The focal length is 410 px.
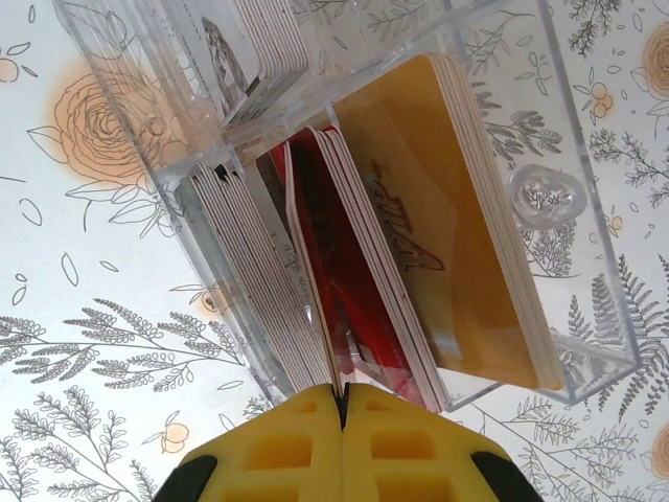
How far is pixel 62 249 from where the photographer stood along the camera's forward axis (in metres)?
0.154

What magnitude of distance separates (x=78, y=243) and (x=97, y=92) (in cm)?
5.7

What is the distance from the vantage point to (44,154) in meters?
0.148

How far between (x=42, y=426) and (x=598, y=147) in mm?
290

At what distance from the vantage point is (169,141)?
159mm

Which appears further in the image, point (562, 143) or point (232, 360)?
point (562, 143)

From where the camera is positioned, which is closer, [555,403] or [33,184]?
[33,184]

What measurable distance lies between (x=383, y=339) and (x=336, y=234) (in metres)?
0.033

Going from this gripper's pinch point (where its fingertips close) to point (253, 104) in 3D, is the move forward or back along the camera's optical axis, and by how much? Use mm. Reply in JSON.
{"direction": "forward", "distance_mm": 22}

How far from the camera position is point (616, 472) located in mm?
249

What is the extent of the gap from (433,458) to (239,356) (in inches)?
4.97

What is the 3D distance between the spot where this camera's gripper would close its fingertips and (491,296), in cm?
4.4

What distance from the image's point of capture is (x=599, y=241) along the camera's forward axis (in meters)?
0.223

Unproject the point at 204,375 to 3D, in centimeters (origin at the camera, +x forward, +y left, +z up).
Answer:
(17.4, 5.7, -5.4)

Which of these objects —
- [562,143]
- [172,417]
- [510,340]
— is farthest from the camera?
[562,143]

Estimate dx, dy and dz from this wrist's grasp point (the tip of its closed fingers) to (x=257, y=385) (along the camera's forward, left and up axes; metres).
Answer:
(0.088, 0.037, -0.024)

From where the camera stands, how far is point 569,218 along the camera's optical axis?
216mm

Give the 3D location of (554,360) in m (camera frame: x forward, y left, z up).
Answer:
(0.100, -0.054, -0.027)

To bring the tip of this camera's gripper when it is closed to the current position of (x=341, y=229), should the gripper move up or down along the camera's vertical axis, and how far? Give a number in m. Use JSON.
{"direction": "up", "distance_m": 0.041}

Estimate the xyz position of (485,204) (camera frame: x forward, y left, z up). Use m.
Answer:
(0.090, -0.033, 0.010)

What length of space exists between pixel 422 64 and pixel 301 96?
95 millimetres

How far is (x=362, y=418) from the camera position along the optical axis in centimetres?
7.4

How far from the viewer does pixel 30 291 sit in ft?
0.501

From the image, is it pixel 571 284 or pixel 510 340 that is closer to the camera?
pixel 510 340

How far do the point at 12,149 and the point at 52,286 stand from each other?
52 mm

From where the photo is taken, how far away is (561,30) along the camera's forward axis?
20.1 cm

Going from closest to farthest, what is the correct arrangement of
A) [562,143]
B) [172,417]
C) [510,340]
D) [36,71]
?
[510,340], [36,71], [172,417], [562,143]
